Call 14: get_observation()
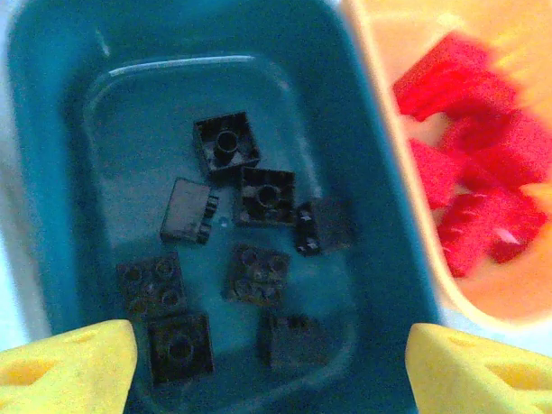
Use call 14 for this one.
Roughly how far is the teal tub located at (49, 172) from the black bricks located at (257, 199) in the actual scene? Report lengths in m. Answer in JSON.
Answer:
{"result_m": 0.101}
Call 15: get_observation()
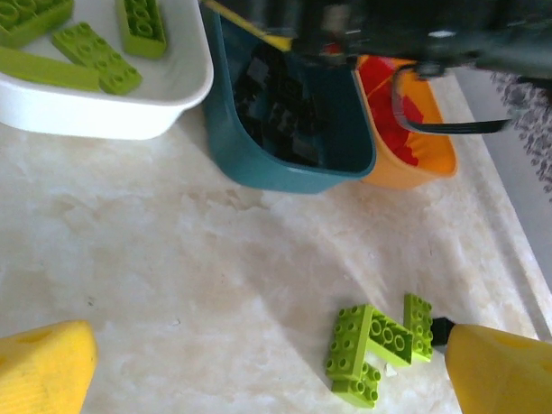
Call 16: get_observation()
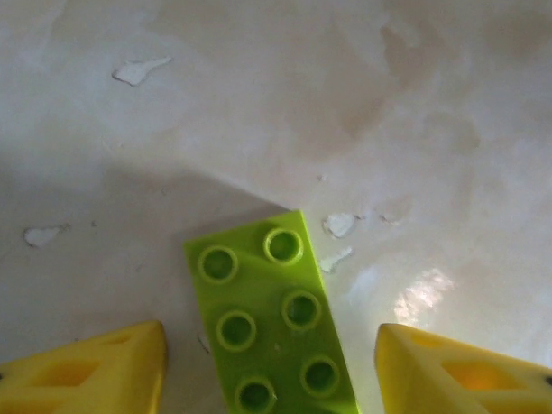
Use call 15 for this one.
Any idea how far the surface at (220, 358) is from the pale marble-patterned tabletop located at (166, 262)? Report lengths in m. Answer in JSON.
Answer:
{"result_m": 0.080}
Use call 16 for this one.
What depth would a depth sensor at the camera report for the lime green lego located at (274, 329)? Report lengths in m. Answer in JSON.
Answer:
{"result_m": 0.082}
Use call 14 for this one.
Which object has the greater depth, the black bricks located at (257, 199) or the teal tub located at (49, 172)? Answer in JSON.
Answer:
{"result": "black bricks"}
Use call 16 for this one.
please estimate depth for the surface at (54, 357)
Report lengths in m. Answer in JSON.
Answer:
{"result_m": 0.070}
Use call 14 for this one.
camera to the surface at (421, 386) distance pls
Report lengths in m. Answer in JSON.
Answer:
{"result_m": 0.087}
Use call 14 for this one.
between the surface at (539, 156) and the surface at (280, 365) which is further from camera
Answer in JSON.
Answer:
{"result": "surface at (539, 156)"}
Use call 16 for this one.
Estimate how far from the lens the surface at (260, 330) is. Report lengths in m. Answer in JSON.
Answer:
{"result_m": 0.081}
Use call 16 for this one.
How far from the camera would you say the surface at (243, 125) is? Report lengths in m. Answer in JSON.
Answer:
{"result_m": 0.101}
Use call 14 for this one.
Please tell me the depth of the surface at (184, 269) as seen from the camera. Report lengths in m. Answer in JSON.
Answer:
{"result_m": 0.204}
